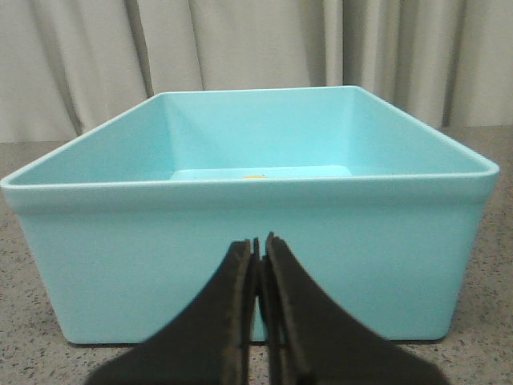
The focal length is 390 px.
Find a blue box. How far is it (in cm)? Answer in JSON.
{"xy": [132, 212], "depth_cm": 18.9}
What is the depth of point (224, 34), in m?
0.653
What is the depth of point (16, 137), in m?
0.700
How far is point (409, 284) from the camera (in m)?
0.202
